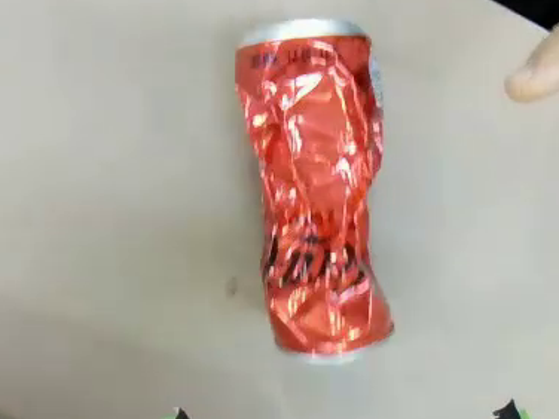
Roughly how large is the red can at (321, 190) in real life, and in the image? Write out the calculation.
Real size ≈ 12.6 cm
Endpoints: (297, 19), (344, 355)
Apparent size = √((344 - 297)² + (355 - 19)²) = 339 px
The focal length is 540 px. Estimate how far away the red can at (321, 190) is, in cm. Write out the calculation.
Distance from the camera = focal length × real size / apparent size = 540 × 12.6 / 339 = 20.1 cm
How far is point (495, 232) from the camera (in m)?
0.259
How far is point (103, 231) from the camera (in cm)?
22.4
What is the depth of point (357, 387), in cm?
26.5
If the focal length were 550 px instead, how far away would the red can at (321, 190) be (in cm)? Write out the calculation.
Distance from the camera = focal length × real size / apparent size = 550 × 12.6 / 339 = 20.4 cm
